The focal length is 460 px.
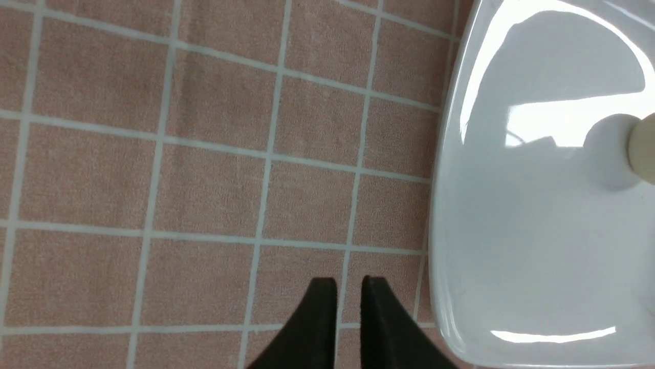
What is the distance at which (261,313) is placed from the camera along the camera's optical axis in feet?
0.705

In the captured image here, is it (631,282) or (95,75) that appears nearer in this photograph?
(95,75)

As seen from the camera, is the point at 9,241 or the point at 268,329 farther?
the point at 268,329

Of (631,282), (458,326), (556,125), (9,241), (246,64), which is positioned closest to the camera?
(9,241)

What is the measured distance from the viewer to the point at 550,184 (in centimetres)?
28.8

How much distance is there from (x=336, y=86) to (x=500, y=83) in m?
0.101

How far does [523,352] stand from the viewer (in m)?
0.280

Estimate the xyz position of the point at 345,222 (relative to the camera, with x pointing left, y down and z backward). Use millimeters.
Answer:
(-8, 16, -232)

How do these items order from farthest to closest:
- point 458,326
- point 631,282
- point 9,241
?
point 631,282 > point 458,326 > point 9,241

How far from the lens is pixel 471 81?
0.816 feet

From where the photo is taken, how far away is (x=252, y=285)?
0.697 ft

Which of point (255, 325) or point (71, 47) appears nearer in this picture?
point (71, 47)

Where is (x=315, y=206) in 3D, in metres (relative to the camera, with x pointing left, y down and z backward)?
(0.007, 0.008, -0.224)

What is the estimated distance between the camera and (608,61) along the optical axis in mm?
304

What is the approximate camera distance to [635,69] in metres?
0.317

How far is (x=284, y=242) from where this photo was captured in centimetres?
21.8

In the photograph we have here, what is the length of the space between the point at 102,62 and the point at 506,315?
0.820ft

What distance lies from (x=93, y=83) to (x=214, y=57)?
0.049 metres

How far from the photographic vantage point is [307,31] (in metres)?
0.218

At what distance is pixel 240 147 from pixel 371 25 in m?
0.092

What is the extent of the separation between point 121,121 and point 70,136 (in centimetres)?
1.9

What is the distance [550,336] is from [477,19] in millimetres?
200

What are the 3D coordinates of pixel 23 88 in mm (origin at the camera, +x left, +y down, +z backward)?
(113, -37, -170)
